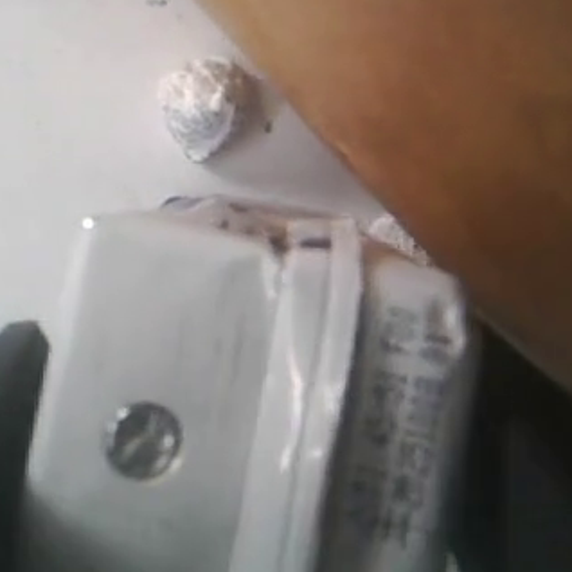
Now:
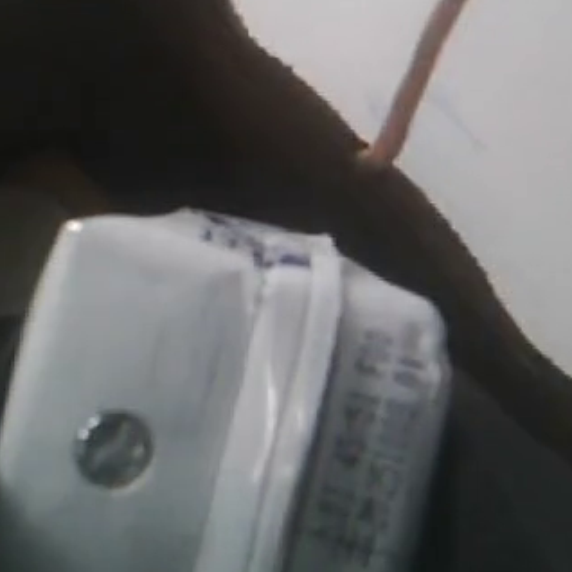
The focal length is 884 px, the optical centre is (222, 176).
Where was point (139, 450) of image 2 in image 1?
moved
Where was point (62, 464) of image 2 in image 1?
moved
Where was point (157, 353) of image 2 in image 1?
moved
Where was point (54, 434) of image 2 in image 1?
moved
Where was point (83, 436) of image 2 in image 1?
moved
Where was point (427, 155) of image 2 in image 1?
out of view
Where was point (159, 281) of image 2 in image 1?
moved
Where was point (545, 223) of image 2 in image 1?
out of view
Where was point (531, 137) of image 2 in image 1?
out of view
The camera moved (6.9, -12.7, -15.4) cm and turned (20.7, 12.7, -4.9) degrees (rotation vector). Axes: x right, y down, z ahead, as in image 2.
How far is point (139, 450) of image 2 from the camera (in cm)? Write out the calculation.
Match in image 1: it moved, so can't triangulate
Estimated depth ≈ 9.0 cm
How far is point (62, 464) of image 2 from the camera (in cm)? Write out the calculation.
Match in image 1: it moved, so can't triangulate
Estimated depth ≈ 9.0 cm
